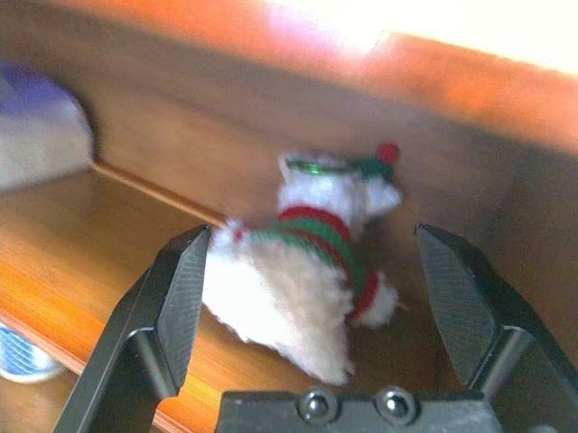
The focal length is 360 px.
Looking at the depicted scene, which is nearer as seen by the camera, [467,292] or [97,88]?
[467,292]

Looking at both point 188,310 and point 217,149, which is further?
point 217,149

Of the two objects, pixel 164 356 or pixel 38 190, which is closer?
pixel 164 356

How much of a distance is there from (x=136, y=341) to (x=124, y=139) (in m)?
0.315

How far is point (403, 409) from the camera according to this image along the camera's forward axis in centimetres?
6.3

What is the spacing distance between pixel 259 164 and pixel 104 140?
0.174 m

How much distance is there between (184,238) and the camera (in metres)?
0.100

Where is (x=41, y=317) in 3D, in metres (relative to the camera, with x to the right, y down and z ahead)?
(-0.135, 0.057, 0.197)

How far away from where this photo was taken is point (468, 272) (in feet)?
0.278

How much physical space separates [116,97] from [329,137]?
0.205m

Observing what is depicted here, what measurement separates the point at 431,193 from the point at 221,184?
0.172 metres

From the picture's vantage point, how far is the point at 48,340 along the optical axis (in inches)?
7.29

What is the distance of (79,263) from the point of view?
0.240 m

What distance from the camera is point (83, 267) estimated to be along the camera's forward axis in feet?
0.778

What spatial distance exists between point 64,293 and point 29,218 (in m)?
0.092

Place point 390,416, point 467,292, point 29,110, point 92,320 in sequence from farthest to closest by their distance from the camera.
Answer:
point 29,110 → point 92,320 → point 467,292 → point 390,416

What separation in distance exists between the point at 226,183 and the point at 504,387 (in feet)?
0.872

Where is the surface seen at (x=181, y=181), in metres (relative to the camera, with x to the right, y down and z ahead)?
(-0.096, -0.031, 0.334)

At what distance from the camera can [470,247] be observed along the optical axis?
9.4 cm

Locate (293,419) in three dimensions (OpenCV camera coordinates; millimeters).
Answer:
(2, 36, 61)

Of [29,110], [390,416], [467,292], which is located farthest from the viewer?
[29,110]

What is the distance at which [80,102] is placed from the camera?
344 mm

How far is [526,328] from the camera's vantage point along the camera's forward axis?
7.0cm
